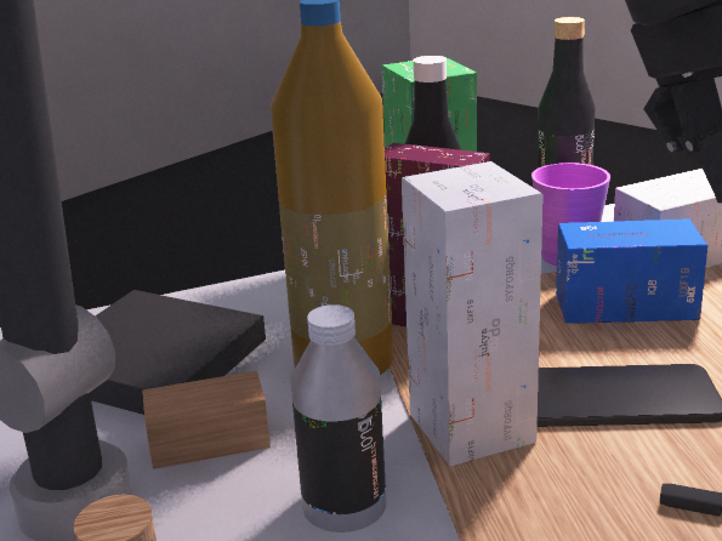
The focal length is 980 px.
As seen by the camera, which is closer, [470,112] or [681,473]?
[681,473]

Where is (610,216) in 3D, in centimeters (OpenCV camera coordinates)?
(28.7, -6.2, 112.9)

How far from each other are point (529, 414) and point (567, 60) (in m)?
0.444

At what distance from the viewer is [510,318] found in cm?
68.7

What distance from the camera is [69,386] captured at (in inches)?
24.81

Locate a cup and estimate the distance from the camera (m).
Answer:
(568, 199), 0.972 m

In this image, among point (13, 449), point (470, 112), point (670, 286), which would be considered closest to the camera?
point (13, 449)

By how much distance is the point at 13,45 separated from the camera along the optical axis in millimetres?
536

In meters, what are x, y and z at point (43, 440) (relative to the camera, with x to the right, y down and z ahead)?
(-0.209, 0.112, 0.649)

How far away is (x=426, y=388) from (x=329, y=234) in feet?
0.464

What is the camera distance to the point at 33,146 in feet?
1.855

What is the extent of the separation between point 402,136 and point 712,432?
0.410 meters

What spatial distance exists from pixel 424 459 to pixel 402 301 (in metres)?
0.202

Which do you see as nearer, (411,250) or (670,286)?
(411,250)

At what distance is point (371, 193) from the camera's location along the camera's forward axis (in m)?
0.770

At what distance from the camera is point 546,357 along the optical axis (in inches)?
33.57

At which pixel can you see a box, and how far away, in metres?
[171, 345], 0.856 metres

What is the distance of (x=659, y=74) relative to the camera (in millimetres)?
397

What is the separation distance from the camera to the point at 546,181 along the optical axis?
1032 mm
